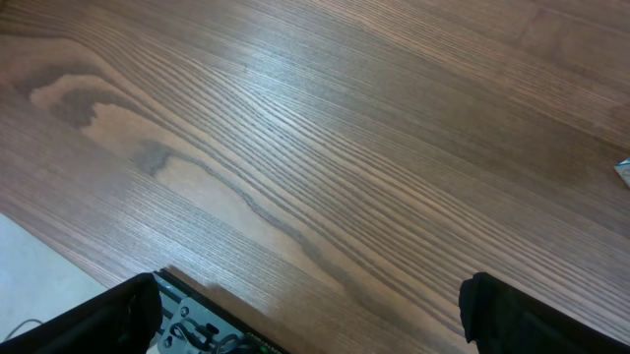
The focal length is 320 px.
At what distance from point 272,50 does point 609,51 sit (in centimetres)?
35.6

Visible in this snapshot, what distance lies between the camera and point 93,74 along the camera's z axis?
1.325ft

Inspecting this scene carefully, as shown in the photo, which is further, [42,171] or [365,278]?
[42,171]

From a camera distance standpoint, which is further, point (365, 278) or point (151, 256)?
point (151, 256)

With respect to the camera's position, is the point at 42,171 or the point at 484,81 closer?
the point at 484,81

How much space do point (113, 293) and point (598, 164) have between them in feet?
1.345

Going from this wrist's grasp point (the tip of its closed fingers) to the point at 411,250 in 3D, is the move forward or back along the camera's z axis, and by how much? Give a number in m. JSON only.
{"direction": "forward", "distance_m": 0.235}

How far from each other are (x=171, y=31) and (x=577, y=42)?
0.457 meters

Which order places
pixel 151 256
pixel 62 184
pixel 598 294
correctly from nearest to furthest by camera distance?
pixel 598 294
pixel 151 256
pixel 62 184

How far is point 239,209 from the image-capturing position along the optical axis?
1.175 feet

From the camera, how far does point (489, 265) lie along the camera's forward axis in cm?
31.8

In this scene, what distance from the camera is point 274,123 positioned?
1.192 ft

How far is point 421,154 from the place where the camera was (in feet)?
1.110

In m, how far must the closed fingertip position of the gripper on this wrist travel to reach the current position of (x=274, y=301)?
0.270

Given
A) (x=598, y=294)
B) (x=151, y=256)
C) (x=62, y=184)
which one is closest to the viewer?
(x=598, y=294)

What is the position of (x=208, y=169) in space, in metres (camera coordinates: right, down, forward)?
(-0.125, -0.009, 0.368)

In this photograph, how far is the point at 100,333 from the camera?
0.071 meters

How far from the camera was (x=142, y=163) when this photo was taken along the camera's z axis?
1.250 ft

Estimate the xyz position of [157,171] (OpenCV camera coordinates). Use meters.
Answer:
(-0.189, -0.007, 0.377)

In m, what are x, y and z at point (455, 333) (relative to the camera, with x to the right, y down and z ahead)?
(0.138, 0.156, 0.316)

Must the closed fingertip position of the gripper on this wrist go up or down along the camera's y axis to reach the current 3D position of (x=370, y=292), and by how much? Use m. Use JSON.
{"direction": "down", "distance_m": 0.085}

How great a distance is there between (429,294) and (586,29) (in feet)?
1.049

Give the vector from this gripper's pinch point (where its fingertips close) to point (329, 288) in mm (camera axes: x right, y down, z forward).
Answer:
(15, 83, 241)

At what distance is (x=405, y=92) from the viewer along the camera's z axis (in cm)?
34.8

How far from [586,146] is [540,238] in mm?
105

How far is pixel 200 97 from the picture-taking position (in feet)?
1.244

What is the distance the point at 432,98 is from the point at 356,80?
8.5cm
